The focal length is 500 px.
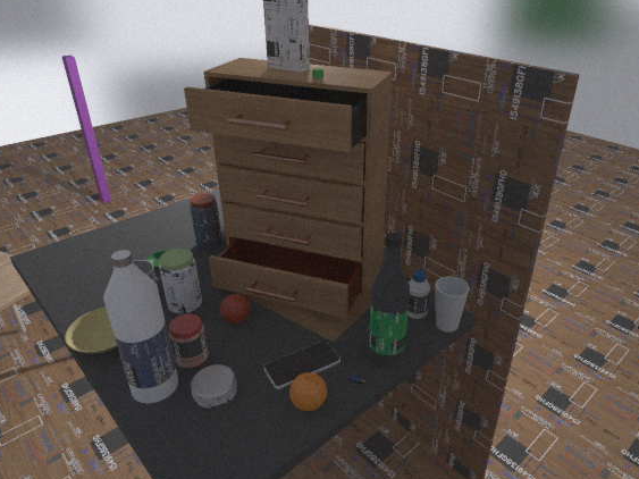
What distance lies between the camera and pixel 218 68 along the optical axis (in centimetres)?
113.3

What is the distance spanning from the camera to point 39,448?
1999 mm

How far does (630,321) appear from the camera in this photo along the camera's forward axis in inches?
98.04

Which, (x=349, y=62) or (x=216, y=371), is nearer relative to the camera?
(x=216, y=371)

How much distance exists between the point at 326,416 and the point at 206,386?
23.6 cm

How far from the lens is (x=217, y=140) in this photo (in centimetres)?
117.1

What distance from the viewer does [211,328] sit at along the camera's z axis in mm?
1172

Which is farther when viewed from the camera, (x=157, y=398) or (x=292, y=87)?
(x=292, y=87)

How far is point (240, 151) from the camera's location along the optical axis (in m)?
1.162

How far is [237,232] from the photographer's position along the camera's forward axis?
4.226ft

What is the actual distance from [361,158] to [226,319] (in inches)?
18.69

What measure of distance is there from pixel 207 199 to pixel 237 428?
671 millimetres

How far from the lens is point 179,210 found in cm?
166.9

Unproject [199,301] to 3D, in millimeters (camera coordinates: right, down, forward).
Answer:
(-287, 148, 1228)

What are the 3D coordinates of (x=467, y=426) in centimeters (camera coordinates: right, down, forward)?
(50.5, 63.9, 169.6)

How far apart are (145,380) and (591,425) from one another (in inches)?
71.46

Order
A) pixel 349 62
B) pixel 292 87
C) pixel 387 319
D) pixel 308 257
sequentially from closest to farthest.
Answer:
pixel 387 319 < pixel 292 87 < pixel 308 257 < pixel 349 62
